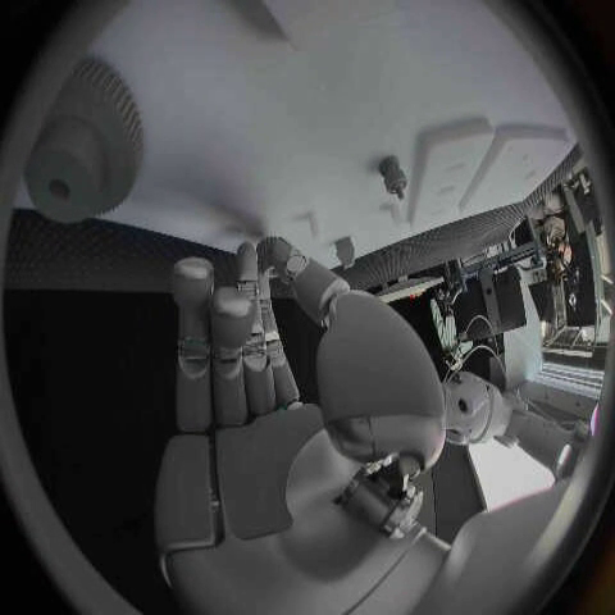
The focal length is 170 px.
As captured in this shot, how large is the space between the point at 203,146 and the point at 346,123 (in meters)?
0.07

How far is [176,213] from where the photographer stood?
82 mm

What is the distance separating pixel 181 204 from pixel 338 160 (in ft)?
0.30

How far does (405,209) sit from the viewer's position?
0.14 m

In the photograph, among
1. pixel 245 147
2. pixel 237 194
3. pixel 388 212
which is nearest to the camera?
pixel 245 147

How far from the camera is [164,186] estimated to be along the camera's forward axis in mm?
63

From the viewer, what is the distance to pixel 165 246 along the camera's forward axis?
0.11m

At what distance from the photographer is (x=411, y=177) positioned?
98 mm

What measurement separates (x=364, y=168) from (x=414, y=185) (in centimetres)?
5.1

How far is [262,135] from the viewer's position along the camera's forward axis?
6.0 cm

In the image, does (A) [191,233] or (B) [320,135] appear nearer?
(B) [320,135]

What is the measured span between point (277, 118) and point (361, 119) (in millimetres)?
39

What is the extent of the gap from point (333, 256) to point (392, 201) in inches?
4.32

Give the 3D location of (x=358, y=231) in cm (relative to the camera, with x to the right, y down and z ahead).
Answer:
(5.9, -6.5, 17.1)

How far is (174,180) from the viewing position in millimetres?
63

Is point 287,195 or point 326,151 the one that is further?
point 287,195

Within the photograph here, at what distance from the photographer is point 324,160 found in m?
0.08

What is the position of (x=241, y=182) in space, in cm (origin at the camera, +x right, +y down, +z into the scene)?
(-3.4, -5.5, 8.2)

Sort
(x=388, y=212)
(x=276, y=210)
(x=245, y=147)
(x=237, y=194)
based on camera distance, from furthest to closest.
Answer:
(x=388, y=212)
(x=276, y=210)
(x=237, y=194)
(x=245, y=147)

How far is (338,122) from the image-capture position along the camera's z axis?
6.0 cm

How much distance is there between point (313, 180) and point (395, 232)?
147 millimetres

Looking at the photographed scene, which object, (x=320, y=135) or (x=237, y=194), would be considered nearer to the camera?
(x=320, y=135)

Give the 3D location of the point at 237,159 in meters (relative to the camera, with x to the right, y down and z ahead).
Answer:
(-0.031, -0.057, 0.068)
